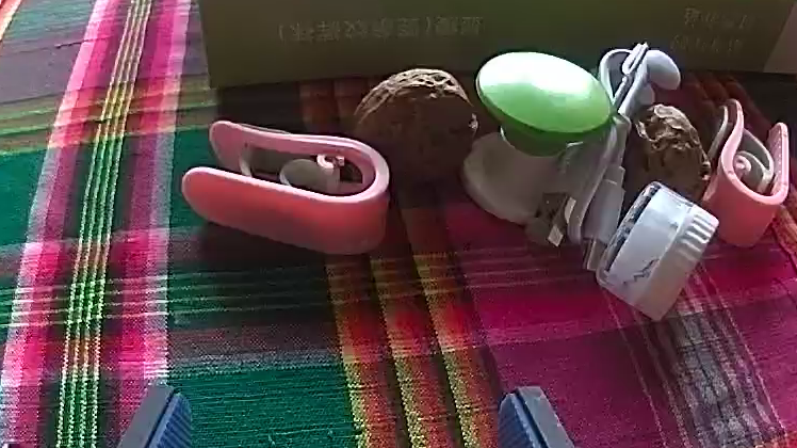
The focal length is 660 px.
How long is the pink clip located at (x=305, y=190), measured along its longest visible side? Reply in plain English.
0.046 m, roughly.
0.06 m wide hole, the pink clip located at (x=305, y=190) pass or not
yes
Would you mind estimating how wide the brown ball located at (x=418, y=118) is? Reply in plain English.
I'd put it at 0.024 m.
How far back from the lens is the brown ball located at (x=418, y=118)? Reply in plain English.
About 0.150 m.
